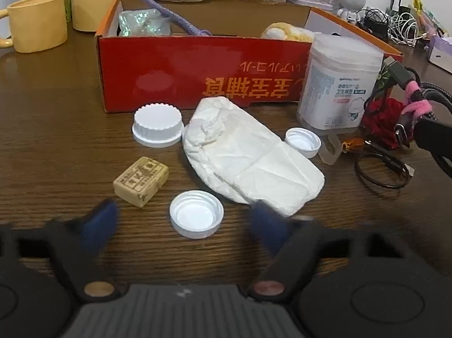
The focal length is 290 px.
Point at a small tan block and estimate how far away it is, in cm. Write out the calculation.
Position in the image: (141, 182)
Edges: (123, 200), (158, 161)
Span in pixels = sqrt((158 - 123)^2 + (200 - 161)^2) = 52 px
Real span: about 3.3 cm
Distance = focal length * real span / span in pixels = 290 * 3.3 / 52 = 18.4 cm
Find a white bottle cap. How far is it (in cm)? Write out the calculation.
Position in the image: (197, 214)
Edges: (170, 203), (220, 225)
Span in pixels = sqrt((220 - 170)^2 + (225 - 203)^2) = 55 px
Real span: about 3.1 cm
Distance = focal length * real span / span in pixels = 290 * 3.1 / 55 = 16.3 cm
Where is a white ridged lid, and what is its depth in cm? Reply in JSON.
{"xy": [158, 123], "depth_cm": 21.5}
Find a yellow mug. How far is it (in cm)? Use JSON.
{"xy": [31, 23], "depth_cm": 36.3}
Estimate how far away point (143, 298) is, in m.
0.056
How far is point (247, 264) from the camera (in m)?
0.141
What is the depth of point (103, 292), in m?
0.058
